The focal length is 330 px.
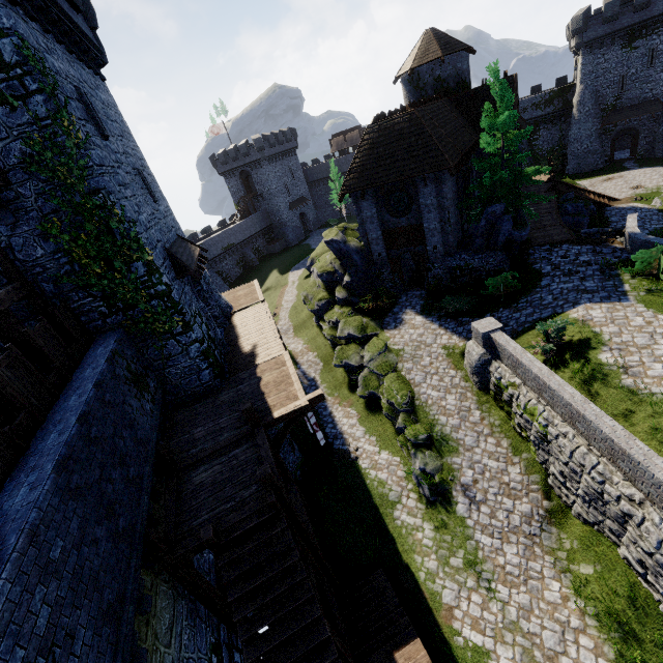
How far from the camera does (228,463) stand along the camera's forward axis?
10.4m

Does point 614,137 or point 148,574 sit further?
point 614,137

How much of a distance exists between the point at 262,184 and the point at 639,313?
53.9m

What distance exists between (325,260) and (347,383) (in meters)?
10.8

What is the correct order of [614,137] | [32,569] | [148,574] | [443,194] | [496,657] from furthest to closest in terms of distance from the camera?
[614,137] → [443,194] → [496,657] → [148,574] → [32,569]

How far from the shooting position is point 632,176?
3653 cm

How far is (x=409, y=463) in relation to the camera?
15.1m

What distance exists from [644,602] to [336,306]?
783 inches

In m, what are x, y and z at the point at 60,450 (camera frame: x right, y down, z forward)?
(-5.26, 2.30, 6.44)

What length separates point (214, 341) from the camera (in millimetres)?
16016

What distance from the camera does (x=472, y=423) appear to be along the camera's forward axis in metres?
14.8

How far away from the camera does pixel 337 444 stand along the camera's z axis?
17484 millimetres

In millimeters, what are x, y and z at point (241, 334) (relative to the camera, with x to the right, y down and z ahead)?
(-5022, 145, 18578)

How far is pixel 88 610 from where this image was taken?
5301 mm

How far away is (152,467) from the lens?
9.62 meters

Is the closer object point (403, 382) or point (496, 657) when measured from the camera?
point (496, 657)

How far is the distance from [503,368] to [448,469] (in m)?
4.86

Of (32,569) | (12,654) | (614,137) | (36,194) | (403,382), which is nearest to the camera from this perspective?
(12,654)

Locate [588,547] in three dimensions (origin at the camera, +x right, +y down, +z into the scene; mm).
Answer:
(7960, 6679, 10250)

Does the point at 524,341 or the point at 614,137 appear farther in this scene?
the point at 614,137

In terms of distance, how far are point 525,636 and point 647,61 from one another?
5623 centimetres

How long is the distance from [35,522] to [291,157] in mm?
62927

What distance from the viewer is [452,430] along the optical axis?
48.4 feet
